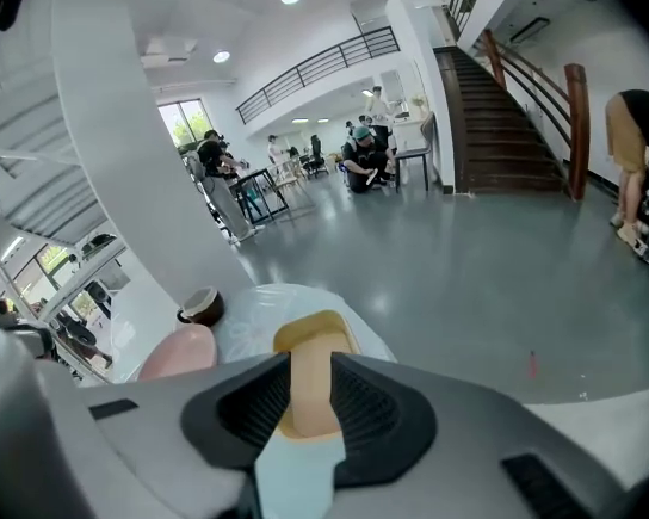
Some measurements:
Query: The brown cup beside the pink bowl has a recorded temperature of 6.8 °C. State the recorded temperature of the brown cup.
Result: 6.8 °C
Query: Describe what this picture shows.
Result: A gripper points toward a yellow tray, with a pink bowl and a brown cup nearby, in a bright open room with a grey floor, a staircase and several people in the background.
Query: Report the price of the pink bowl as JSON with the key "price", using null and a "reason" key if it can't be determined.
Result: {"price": null, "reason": "The price can't be told from the photo."}
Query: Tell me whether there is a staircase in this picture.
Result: Yes, there is.
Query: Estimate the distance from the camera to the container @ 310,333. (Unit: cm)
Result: 29.3
